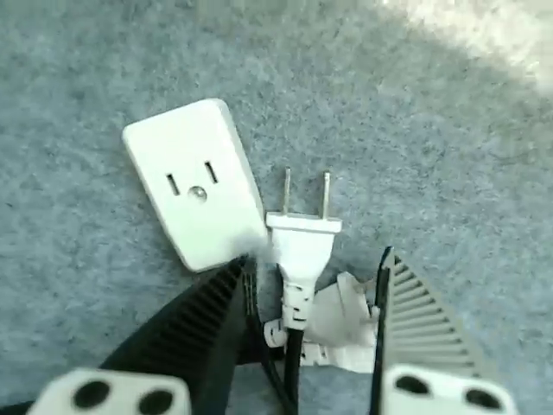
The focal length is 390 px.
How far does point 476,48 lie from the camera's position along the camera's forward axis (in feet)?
0.378

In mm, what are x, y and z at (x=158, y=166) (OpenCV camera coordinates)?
(-34, -12, 112)

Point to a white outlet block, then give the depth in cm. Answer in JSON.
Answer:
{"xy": [194, 181], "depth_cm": 11.3}

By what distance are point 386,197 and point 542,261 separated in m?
0.058

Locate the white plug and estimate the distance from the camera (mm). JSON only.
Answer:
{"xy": [300, 245], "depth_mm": 123}

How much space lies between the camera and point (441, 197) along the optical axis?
128mm

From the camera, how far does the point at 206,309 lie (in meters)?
0.101

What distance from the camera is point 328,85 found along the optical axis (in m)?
0.120

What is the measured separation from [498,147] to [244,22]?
87 millimetres

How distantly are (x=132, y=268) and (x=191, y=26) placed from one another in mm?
84

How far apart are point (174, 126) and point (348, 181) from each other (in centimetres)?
5.7

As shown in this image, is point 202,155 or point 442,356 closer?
point 442,356

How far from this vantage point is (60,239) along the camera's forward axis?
0.455ft

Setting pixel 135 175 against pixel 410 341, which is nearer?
pixel 410 341

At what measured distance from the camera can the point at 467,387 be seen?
7.4 cm

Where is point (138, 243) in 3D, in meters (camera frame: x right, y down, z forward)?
(-0.049, 0.012, 0.138)

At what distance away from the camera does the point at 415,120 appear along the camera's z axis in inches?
4.80

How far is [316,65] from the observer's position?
11.9cm

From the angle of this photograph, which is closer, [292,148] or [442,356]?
[442,356]

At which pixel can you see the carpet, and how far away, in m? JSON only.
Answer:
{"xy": [449, 130], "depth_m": 0.122}
